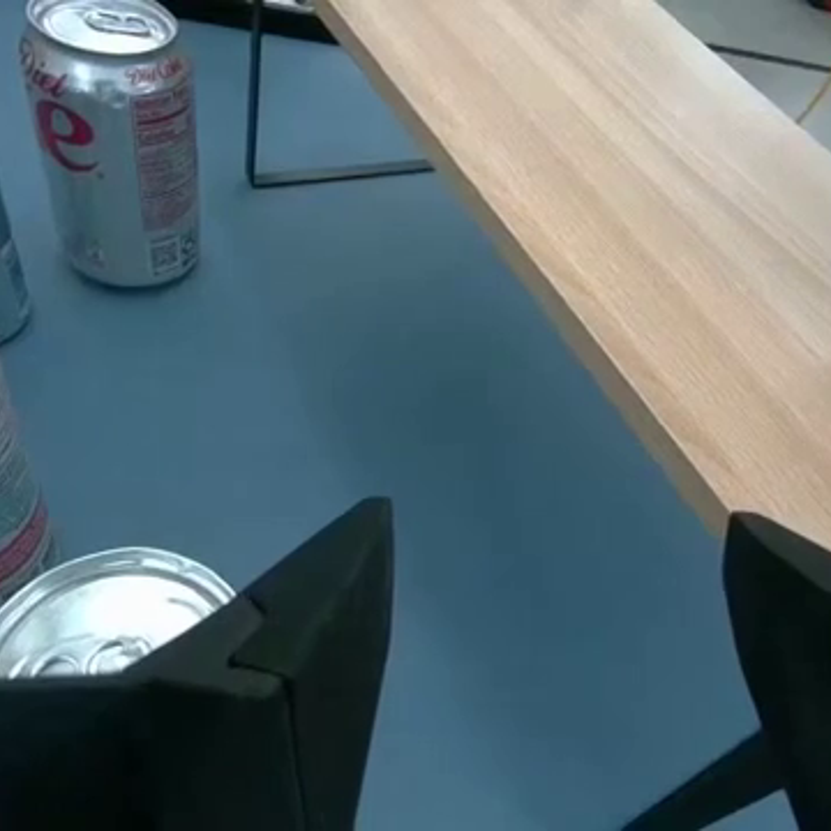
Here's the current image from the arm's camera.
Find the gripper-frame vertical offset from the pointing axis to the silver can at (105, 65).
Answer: The gripper should go 8.4 cm up.
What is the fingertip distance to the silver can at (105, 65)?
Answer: It's 29.8 cm.
